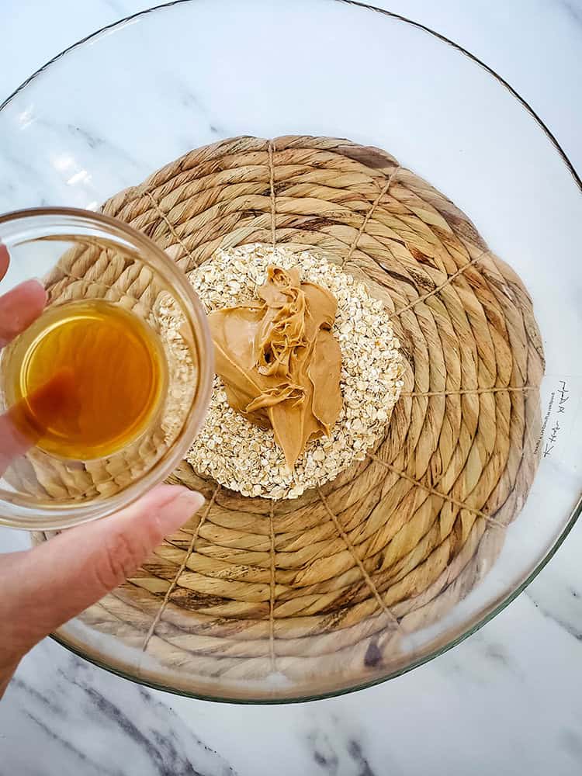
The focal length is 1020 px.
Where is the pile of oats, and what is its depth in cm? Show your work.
Location: (358, 380)
Opposite edges: (284, 497), (312, 254)
Size in pixels = √((312 - 284)² + (497 - 254)²) = 245 px
Physical size ≈ 15.4 cm
Depth = focal length · physical size / size in pixels = 1020 · 15.4 / 245 = 64.1 cm
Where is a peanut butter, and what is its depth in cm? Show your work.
Location: (281, 360)
Opposite edges: (268, 267), (293, 465)
Size in pixels = √((293 - 268)² + (465 - 267)²) = 200 px
Physical size ≈ 12.0 cm
Depth = focal length · physical size / size in pixels = 1020 · 12.0 / 200 = 61.2 cm
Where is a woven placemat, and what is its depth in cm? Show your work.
Location: (389, 497)
Opposite edges: (308, 680), (374, 148)
Size in pixels = √((374 - 308)² + (680 - 148)²) = 536 px
Physical size ≈ 33.6 cm
Depth = focal length · physical size / size in pixels = 1020 · 33.6 / 536 = 63.9 cm
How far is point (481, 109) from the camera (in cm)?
63.0
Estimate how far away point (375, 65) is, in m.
0.636
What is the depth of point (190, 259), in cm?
66.3
